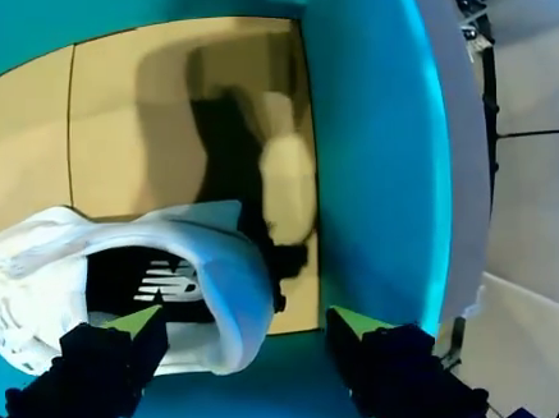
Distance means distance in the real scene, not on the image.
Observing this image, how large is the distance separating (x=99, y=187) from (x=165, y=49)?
131 mm

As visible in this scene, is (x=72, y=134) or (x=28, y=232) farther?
(x=72, y=134)

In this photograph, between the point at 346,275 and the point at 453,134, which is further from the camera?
the point at 453,134

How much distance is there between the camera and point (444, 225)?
8.7 centimetres

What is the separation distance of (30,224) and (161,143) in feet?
0.444

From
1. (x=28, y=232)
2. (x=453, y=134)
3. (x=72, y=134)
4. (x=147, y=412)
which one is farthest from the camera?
(x=453, y=134)

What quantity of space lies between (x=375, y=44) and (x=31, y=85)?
11.70 inches

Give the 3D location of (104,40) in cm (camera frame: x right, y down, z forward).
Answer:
(-15.5, -15.6, 17.2)

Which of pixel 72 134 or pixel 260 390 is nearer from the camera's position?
pixel 260 390

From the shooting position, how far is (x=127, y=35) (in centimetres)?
17.6

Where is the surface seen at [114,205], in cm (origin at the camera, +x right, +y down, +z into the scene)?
(-13.3, -0.3, 19.1)

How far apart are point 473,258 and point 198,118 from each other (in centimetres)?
34.0

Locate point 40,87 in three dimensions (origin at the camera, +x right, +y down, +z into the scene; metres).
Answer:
(-0.226, -0.119, 0.163)

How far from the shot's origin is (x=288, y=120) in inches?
8.24

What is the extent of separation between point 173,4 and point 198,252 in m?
0.194

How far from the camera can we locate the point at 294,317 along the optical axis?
0.225m

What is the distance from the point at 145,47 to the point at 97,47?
0.165 ft

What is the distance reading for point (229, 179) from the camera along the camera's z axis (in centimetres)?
20.6

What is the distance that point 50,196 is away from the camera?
0.178 m

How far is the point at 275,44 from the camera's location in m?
0.201

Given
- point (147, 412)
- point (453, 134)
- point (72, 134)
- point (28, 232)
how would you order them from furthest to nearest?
point (453, 134), point (72, 134), point (28, 232), point (147, 412)

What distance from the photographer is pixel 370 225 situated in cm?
13.9

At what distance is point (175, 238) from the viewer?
117 millimetres
